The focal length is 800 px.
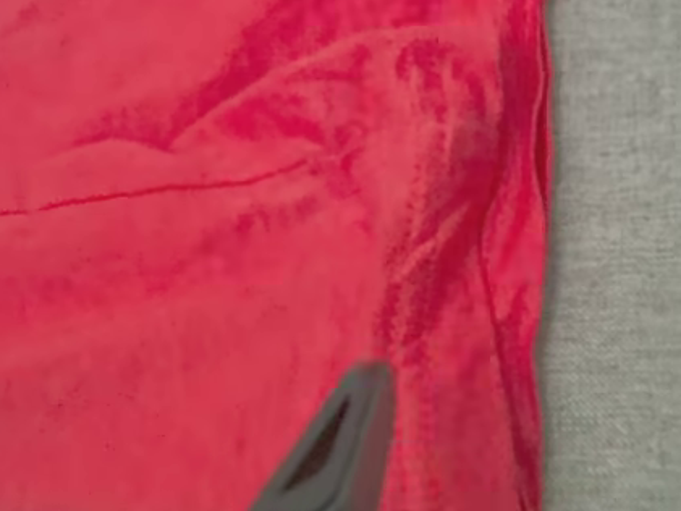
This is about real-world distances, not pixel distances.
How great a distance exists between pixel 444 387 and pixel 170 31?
107 millimetres

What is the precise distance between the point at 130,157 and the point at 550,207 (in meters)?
0.093

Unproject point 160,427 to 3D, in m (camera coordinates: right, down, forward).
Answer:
(-0.034, 0.034, 0.166)

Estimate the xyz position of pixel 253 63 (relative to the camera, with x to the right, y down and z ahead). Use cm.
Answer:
(-1.7, -4.0, 18.0)

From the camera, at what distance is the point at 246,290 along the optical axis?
0.542 feet

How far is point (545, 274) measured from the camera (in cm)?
14.2

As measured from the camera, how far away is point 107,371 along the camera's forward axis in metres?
0.174

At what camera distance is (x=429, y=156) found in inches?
5.73

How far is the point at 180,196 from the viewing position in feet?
0.589

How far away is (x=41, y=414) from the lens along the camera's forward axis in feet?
0.586

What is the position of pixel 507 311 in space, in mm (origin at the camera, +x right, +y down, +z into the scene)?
(30, 10, 141)

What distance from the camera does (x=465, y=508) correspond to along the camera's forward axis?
0.442 feet

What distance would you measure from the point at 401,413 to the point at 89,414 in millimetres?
68

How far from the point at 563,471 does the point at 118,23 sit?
0.145 meters

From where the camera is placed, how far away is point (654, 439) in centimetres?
12.6

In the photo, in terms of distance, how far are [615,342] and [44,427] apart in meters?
0.118

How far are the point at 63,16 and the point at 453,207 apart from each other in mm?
119

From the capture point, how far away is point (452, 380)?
14.0cm
